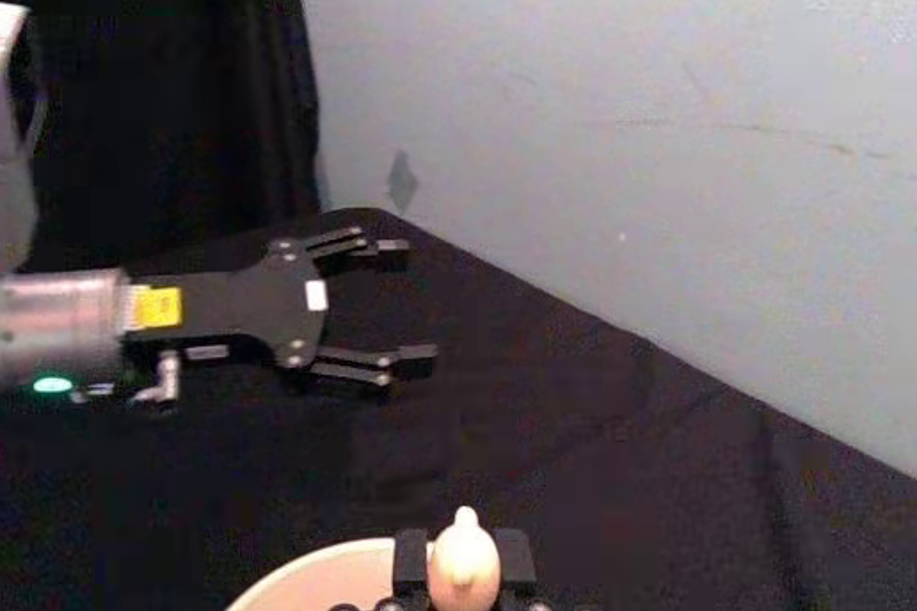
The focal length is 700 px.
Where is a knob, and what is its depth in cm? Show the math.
Location: (461, 563)
Edge pixels: (429, 564), (500, 564)
Size in pixels = 500 - 429 = 71 px
Real size ≈ 1.4 cm
Distance = focal length * real size / size in pixels = 700 * 1.4 / 71 = 13.8 cm
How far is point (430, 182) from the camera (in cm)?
75.6
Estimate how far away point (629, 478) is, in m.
0.415
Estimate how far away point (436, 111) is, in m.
0.704
